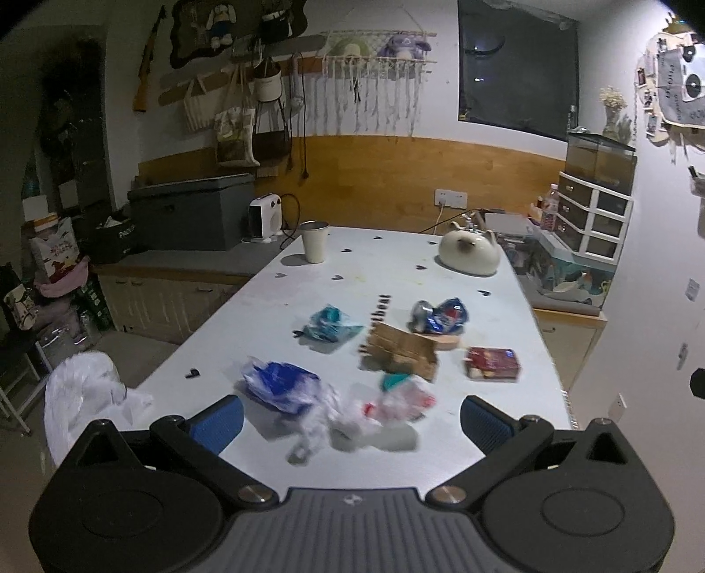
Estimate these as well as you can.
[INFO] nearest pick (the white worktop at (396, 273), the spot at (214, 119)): the white worktop at (396, 273)
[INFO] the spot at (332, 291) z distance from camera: 0.8 m
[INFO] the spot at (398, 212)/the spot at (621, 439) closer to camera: the spot at (621, 439)
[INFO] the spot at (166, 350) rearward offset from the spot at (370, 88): 0.4 m
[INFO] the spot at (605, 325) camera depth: 1.1 m
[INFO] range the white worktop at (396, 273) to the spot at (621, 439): 0.8 m
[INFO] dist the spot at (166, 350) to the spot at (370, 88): 1.8 m
